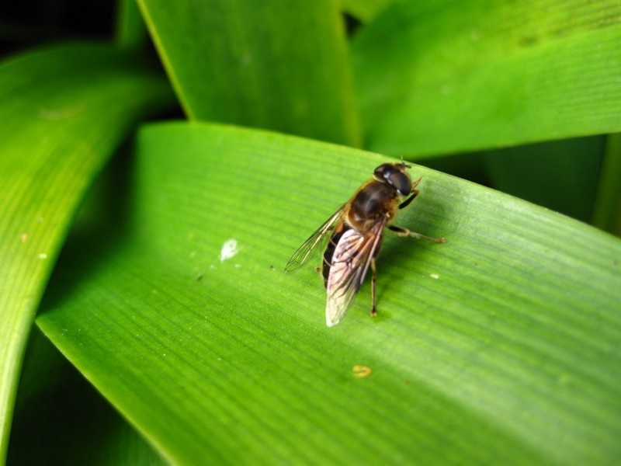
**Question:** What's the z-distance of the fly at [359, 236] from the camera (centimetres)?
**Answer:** 6.1 cm

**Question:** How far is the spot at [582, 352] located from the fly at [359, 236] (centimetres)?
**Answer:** 2.0 cm

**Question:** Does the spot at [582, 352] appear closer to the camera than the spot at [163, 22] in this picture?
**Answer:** yes

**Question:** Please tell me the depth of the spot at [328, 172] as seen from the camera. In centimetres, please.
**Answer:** 6.3 cm

